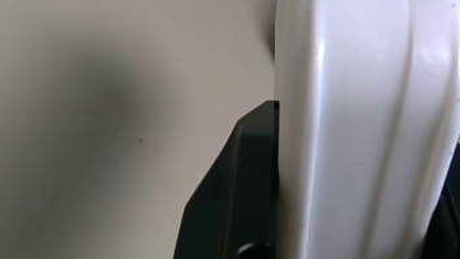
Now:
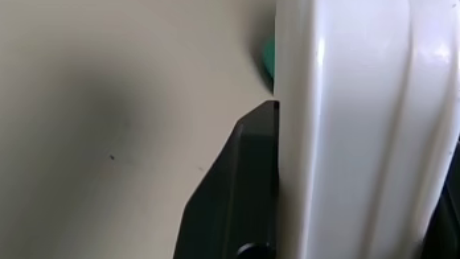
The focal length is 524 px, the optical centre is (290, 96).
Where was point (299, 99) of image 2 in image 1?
on the gripper
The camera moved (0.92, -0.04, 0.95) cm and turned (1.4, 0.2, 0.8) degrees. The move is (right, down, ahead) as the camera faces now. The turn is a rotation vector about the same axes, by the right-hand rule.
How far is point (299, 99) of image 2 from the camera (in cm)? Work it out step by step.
In image 1: it moves with the camera, so can't triangulate
Depth ≈ 8.1 cm
